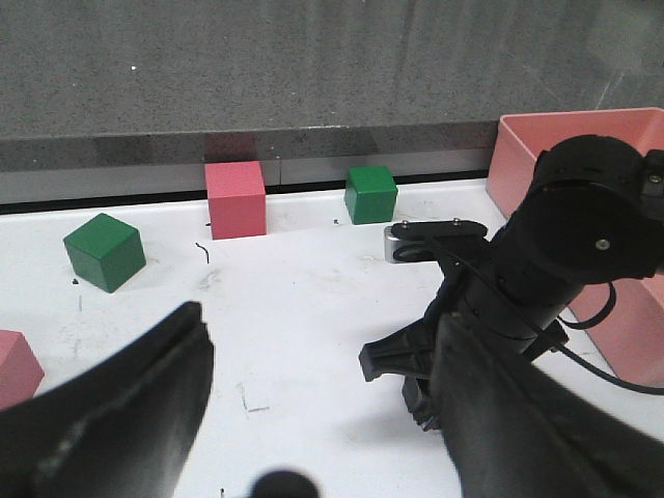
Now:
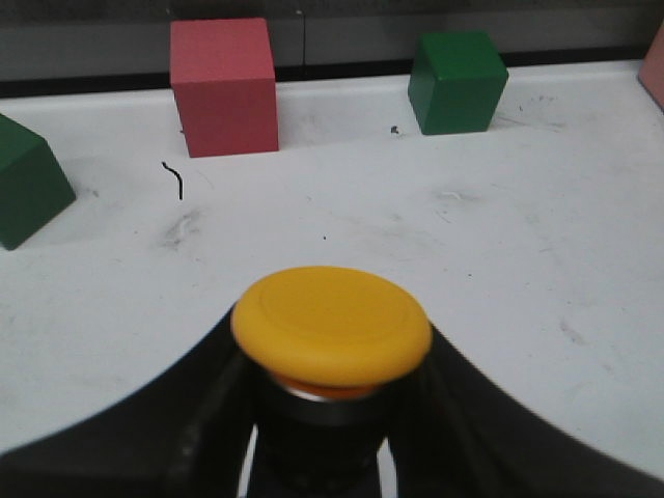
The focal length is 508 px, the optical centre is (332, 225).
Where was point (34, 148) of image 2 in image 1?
[131, 235]
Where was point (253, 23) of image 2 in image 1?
[252, 163]
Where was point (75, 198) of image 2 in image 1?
[145, 264]
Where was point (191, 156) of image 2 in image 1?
[213, 238]
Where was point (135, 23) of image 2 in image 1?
[181, 163]
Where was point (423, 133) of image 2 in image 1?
[353, 223]
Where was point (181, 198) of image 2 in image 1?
[208, 263]
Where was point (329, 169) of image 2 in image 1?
[296, 245]
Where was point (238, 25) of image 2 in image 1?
[242, 164]
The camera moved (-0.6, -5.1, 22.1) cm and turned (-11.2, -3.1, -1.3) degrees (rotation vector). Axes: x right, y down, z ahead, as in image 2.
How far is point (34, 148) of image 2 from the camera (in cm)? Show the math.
Same point in image 1: (131, 235)
Lens distortion: small
Without the rotation = (131, 235) rotated by (11.2, 3.1, 1.3) degrees = (160, 131)
Shift in x = 160 − 34 = 126 px
Pixels from centre = 160 − 332 = -172 px
Depth = (focal length × move right − pixels from centre × move ahead) ÷ shift = (508 × (-0.6) − (-172) × 22.1) ÷ 126 = (-304.8 − (-3801.2)) ÷ 126 = 3496.4 ÷ 126 = 27.7 cm
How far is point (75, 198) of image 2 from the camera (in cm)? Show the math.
Same point in image 1: (145, 264)
Lens distortion: small
Without the rotation = (145, 264) rotated by (11.2, 3.1, 1.3) degrees = (175, 161)
Shift in x = 175 − 75 = 100 px
Pixels from centre = 175 − 332 = -157 px
Depth = (focal length × move right − pixels from centre × move ahead) ÷ shift = (508 × (-0.6) − (-157) × 22.1) ÷ 100 = (-304.8 − (-3469.7)) ÷ 100 = 3164.9 ÷ 100 = 31.6 cm
